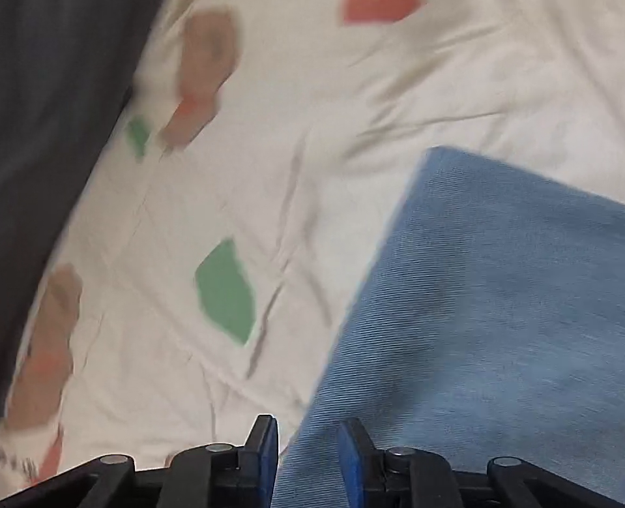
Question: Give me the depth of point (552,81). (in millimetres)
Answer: 315 mm

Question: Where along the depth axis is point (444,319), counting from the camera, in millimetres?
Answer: 230 mm

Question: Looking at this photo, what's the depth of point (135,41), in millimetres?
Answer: 442 mm

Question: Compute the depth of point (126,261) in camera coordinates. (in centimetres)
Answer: 43.5 cm

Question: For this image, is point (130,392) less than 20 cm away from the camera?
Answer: no

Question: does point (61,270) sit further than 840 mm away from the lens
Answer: no

